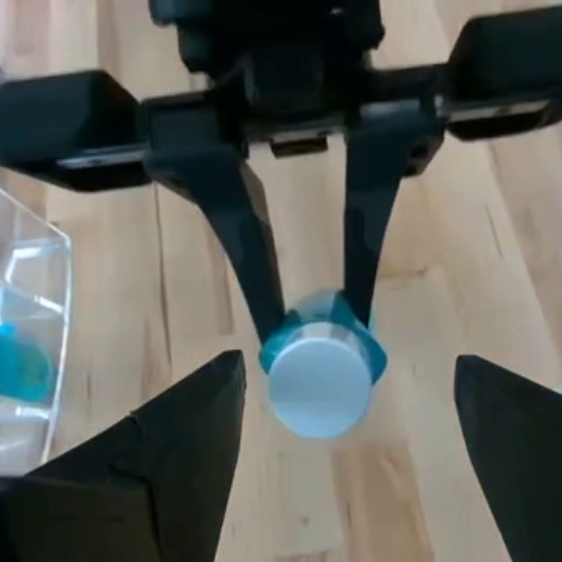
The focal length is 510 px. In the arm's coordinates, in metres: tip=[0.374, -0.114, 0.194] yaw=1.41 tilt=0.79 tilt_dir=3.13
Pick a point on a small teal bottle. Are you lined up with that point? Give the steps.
Small teal bottle: pixel (322, 356)
Going straight down, the gripper lands at: (350, 373)
Gap right in the picture: about -0.006 m
Gap up in the picture: about 0.003 m
Picture right, in the arm's axes = (cos(yaw), sin(yaw)) = (cos(1.41), sin(1.41)) = (0.160, 0.987)
Picture up, in the arm's axes = (-sin(yaw), cos(yaw)) = (-0.987, 0.160)
Move = gap right * picture right + gap up * picture up = -0.006 * (0.160, 0.987) + 0.003 * (-0.987, 0.160) = (-0.004, -0.005) m
Goal = tip + move = (0.374, -0.114) + (-0.004, -0.005) = (0.370, -0.119) m
Length of the move = sqrt((-0.004)^2 + (-0.005)^2) = 0.006 m
Lined up (within 0.02 m)? 0.006 < 0.02, so yes
